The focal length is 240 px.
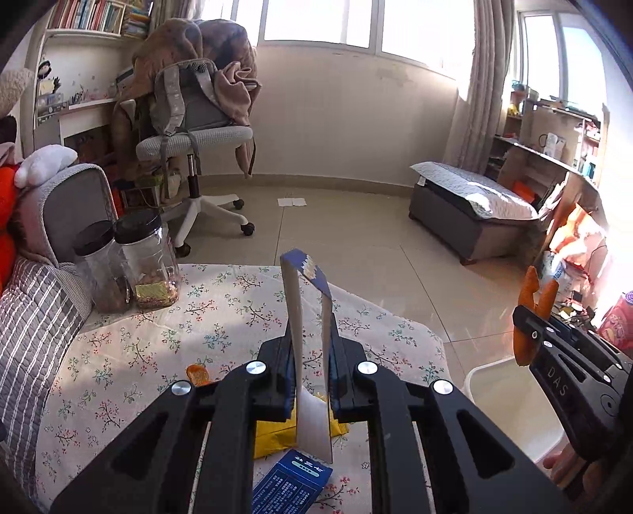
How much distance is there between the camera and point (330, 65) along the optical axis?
1.225 m

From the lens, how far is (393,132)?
1504 millimetres

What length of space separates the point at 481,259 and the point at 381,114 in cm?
115.2

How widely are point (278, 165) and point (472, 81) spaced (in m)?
1.507

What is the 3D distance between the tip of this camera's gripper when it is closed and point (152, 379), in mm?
299

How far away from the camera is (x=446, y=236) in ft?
3.737

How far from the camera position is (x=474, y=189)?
896 mm

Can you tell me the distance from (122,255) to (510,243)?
1627mm

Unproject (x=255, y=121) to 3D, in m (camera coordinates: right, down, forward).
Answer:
(-0.388, -0.963, 1.445)

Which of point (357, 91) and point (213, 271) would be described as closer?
point (213, 271)

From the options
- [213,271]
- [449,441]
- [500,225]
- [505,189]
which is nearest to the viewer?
[449,441]

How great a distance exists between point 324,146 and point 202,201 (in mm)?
949

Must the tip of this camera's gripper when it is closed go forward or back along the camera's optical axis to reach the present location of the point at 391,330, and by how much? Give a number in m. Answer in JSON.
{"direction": "forward", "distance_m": 0.258}

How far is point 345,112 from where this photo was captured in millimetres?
1427

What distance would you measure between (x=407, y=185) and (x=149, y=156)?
172.1cm

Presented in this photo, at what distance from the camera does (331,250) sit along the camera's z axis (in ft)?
3.474

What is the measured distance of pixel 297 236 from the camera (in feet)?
3.733

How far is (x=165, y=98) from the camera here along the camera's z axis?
0.700 meters

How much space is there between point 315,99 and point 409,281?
4.269 feet

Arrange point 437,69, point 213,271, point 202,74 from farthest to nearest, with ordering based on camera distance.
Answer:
point 437,69 → point 202,74 → point 213,271

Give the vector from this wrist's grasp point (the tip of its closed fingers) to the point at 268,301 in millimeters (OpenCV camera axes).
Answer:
(-76, 35, 291)

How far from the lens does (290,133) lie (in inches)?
59.58

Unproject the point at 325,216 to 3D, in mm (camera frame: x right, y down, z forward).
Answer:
(73, -254, 1339)

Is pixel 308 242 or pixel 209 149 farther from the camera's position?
pixel 308 242

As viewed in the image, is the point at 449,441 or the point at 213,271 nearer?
the point at 449,441

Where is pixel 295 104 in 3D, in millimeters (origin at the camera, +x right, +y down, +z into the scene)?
(-108, -1054, 1389)

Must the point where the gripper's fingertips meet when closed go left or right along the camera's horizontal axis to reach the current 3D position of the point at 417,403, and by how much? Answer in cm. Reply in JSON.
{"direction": "right", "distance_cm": 3.4}
